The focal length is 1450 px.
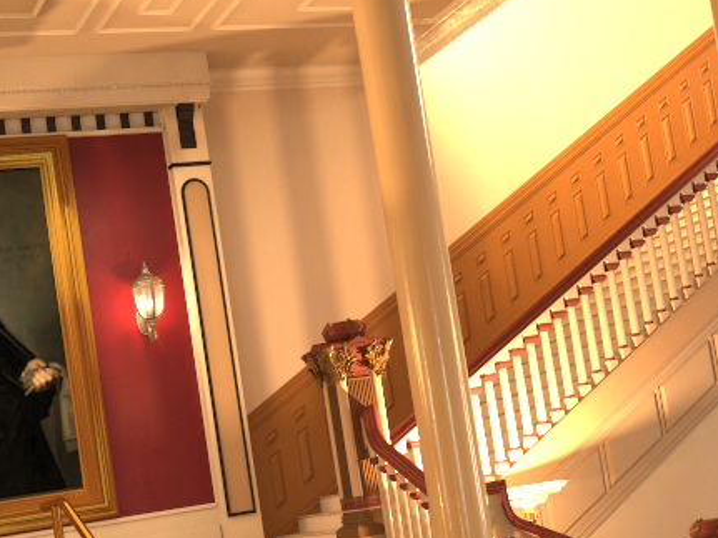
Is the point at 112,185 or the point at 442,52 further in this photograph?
the point at 442,52

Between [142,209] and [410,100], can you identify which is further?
[142,209]

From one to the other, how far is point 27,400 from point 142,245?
1.77 metres

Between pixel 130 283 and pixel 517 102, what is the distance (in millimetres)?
4853

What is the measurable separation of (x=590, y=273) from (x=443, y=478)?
9.28 feet

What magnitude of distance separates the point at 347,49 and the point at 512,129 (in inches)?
87.0

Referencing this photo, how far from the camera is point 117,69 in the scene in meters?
13.0

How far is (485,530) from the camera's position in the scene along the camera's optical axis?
8.47m

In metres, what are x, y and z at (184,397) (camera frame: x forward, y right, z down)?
(13.02, -1.55, 1.17)

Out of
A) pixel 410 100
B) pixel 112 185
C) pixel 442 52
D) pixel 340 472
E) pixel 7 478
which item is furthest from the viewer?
pixel 442 52

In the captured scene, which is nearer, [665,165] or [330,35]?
[330,35]

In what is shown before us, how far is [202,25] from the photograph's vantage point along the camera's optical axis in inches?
499

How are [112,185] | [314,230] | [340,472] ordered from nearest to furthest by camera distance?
[340,472], [112,185], [314,230]

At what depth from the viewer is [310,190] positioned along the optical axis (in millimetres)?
14206

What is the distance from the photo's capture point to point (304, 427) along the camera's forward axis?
13.7 metres

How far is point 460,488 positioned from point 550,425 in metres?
2.04

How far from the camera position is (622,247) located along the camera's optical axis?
35.7ft

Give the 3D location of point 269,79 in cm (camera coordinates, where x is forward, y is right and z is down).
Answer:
(1425, -89, -183)

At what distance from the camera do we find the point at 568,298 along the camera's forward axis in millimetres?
10590

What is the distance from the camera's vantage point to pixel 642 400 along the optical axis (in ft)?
35.2

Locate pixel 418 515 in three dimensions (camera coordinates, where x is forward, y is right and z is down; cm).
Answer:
(905, 41, 155)

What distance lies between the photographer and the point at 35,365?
41.0 feet

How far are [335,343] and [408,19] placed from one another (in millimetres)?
2175
